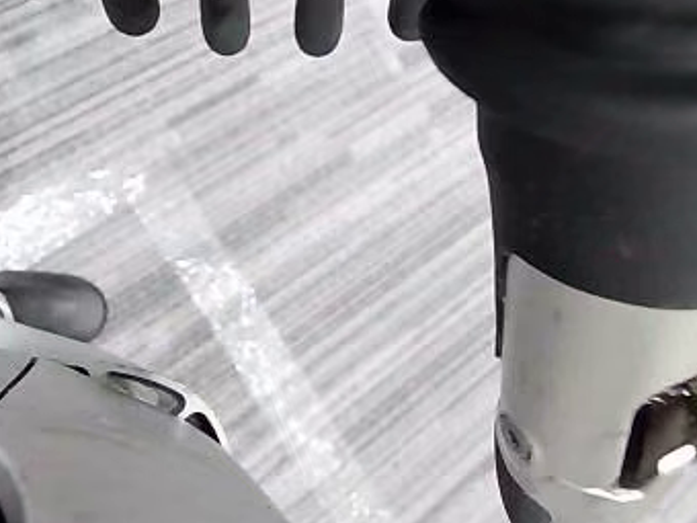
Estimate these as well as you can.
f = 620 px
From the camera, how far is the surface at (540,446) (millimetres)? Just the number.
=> 96
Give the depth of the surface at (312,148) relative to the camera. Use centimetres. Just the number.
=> 65.9
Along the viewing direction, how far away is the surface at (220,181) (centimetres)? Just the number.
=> 62.4
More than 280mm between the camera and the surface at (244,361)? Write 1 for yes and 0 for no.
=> 1
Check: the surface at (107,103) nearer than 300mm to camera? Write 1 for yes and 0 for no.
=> 0
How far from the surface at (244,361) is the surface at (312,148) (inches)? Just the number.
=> 9.2
